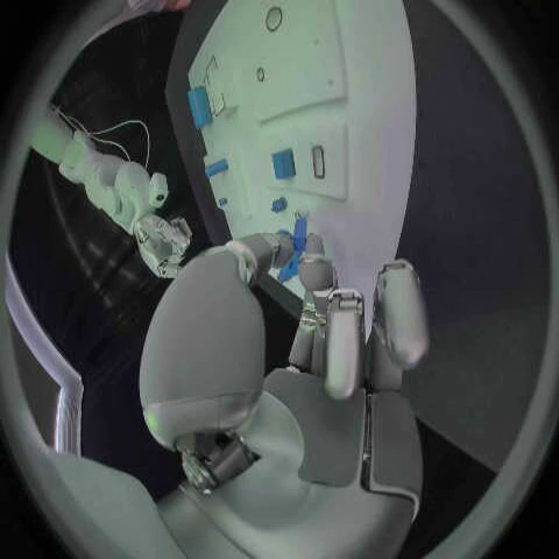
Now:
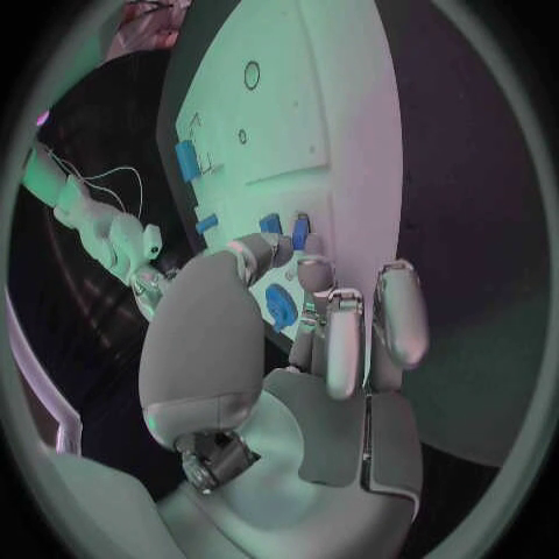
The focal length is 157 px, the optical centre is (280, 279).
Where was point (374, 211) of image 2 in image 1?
[389, 146]
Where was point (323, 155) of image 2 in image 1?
[341, 89]
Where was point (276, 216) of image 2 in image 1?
[290, 151]
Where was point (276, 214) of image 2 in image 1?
[290, 149]
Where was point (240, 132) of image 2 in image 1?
[258, 69]
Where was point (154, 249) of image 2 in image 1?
[160, 197]
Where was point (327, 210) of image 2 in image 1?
[343, 142]
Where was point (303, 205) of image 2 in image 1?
[318, 138]
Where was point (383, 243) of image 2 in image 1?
[398, 181]
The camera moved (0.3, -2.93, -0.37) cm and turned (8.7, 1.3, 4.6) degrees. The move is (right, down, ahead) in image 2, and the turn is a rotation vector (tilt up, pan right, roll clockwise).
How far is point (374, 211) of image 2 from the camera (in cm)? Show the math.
Same point in image 1: (389, 146)
Lens distortion: too large to triangulate
Depth by eye ≈ 9.6 cm
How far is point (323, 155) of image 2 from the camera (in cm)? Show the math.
Same point in image 1: (341, 89)
Lens distortion: too large to triangulate
Depth by eye ≈ 9.6 cm
